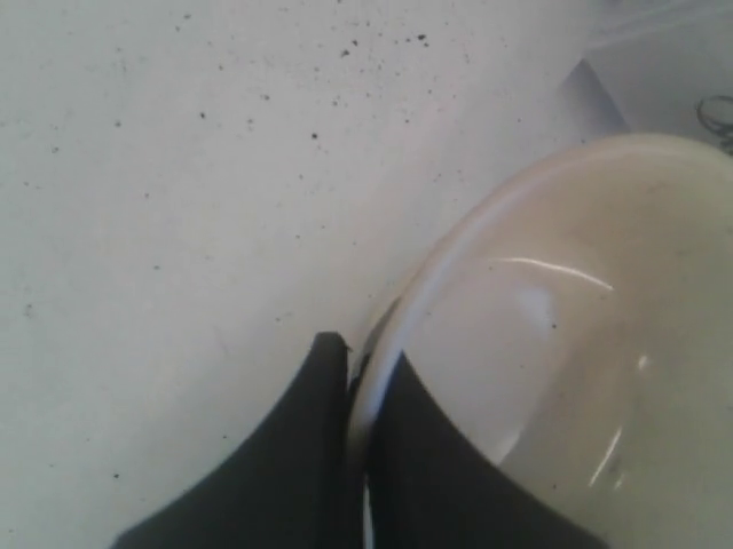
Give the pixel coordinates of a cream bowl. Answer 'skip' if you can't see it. (573, 332)
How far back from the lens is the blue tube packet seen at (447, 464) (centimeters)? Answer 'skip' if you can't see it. skip
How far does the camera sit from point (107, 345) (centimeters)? 14.3 cm or so.
